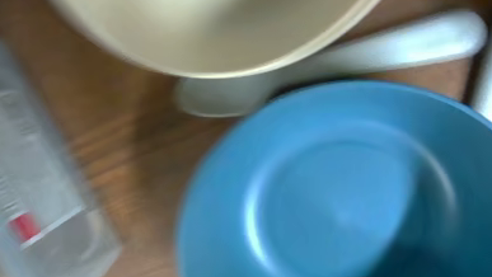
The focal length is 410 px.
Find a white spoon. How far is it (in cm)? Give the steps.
Position in the image: (443, 38)
Endpoints: (180, 105), (485, 28)
Size in the image = √((485 − 180)² + (105 − 28)²) = 315 px
Actual size ≈ 17.2 cm
Distance = focal length × actual size ÷ size in the image = 410 × 17.2 ÷ 315 = 22.4 cm
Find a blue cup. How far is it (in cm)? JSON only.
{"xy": [366, 217], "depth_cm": 24.8}
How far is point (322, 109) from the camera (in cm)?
21.7
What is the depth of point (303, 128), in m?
0.230
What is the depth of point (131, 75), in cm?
25.7
